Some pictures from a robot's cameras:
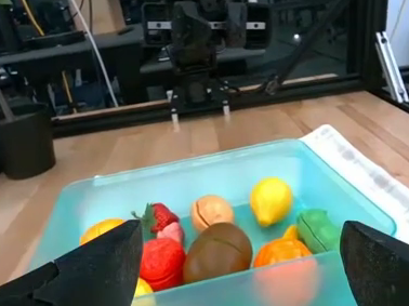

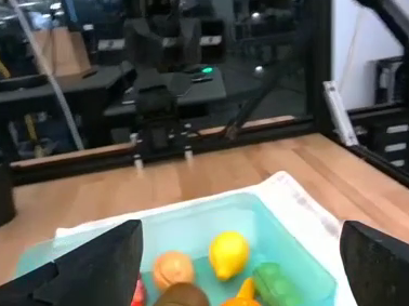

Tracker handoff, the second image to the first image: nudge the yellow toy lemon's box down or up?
Up
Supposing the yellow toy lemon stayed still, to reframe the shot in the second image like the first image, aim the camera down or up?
Down
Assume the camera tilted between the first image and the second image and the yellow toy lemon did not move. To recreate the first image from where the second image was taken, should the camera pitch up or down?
Down
